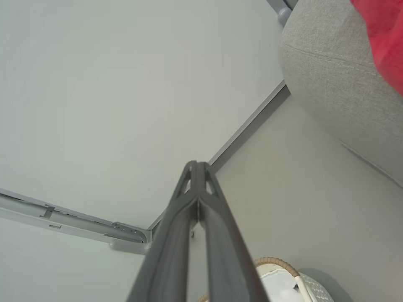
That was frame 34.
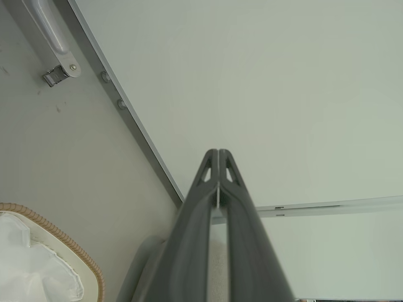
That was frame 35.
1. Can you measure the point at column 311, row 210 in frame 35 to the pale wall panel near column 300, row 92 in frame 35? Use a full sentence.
The estimated distance from the pale wall panel near column 300, row 92 in frame 35 to the point at column 311, row 210 in frame 35 is 0.526 m.
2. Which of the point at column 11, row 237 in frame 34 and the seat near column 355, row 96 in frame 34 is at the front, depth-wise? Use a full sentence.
When the point at column 11, row 237 in frame 34 and the seat near column 355, row 96 in frame 34 are compared by distance to the camera, the closer is the seat near column 355, row 96 in frame 34.
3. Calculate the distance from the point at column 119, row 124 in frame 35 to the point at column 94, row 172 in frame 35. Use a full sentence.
Taking depth into account, the point at column 119, row 124 in frame 35 and the point at column 94, row 172 in frame 35 are 0.203 m apart.
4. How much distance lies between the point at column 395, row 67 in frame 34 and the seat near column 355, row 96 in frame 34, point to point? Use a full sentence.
The actual distance between the point at column 395, row 67 in frame 34 and the seat near column 355, row 96 in frame 34 is close to 0.093 m.
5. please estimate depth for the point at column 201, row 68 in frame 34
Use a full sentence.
Looking through the camera, the point at column 201, row 68 in frame 34 is about 0.592 m away.
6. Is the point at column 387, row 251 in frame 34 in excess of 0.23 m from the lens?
yep
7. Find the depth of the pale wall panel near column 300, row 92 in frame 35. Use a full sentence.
Seen from the camera, the pale wall panel near column 300, row 92 in frame 35 lies at a depth of 0.535 m.
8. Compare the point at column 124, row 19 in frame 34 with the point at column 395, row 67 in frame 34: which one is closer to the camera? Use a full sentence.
Weighing the point at column 124, row 19 in frame 34 against the point at column 395, row 67 in frame 34 for camera distance, the nearer is the point at column 395, row 67 in frame 34.
